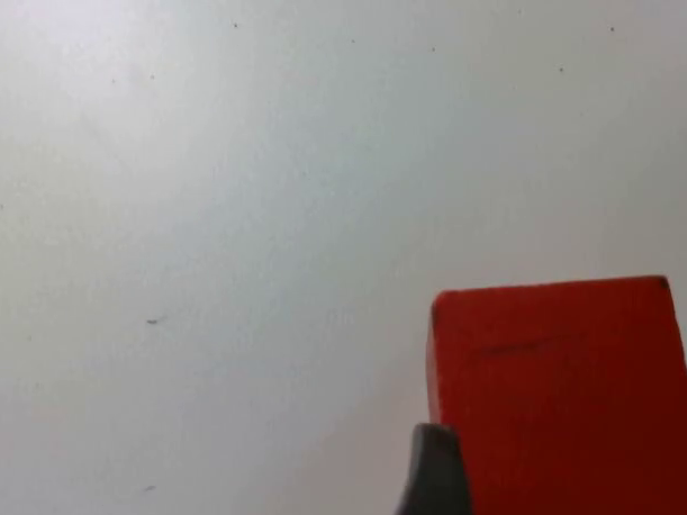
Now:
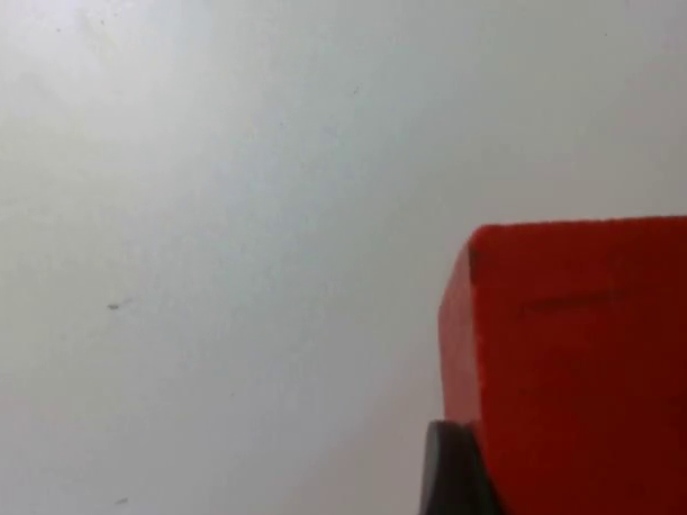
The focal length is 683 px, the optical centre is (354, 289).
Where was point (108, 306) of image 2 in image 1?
[147, 321]
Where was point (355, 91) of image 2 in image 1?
[367, 148]
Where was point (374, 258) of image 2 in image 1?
[377, 290]
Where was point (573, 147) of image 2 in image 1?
[549, 206]
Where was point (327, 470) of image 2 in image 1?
[330, 469]
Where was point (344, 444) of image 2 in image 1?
[345, 447]
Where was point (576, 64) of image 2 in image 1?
[554, 136]
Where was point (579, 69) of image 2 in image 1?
[557, 140]
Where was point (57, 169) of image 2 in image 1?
[108, 201]
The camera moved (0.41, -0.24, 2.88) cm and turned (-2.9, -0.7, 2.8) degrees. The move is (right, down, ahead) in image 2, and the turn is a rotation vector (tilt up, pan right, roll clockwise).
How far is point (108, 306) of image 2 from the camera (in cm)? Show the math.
Same point in image 1: (147, 321)
Lens distortion: small
Corrected for the turn = (147, 321) rotated by (2.9, 0.7, -2.8) degrees = (157, 296)
Parallax in x = 157 - 108 = 49 px
Pixels from centre = 157 - 354 = -197 px
Depth = (focal length × move right - pixels from centre × move ahead) / parallax = (683 × 0.41 - (-197) × 2.88) / 49 = (280.03 - (-567.36)) / 49 = 847.39 / 49 = 17.3 cm
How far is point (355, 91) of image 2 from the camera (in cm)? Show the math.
Same point in image 1: (367, 148)
Lens distortion: small
Corrected for the turn = (367, 148) rotated by (2.9, 0.7, -2.8) degrees = (368, 111)
Parallax in y = 111 - 91 = 20 px
Pixels from centre = 111 - 289 = -178 px
Depth = (focal length × move down - pixels from centre × move ahead) / parallax = (683 × (-0.24) - (-178) × 2.88) / 20 = (-163.92 - (-512.64)) / 20 = 348.72 / 20 = 17.4 cm
